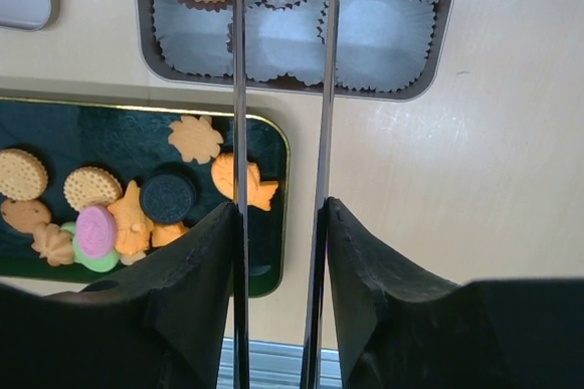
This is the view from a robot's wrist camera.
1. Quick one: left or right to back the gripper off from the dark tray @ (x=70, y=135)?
Right
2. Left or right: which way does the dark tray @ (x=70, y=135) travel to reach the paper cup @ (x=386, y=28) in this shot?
Right
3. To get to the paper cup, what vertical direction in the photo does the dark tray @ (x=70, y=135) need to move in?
Up
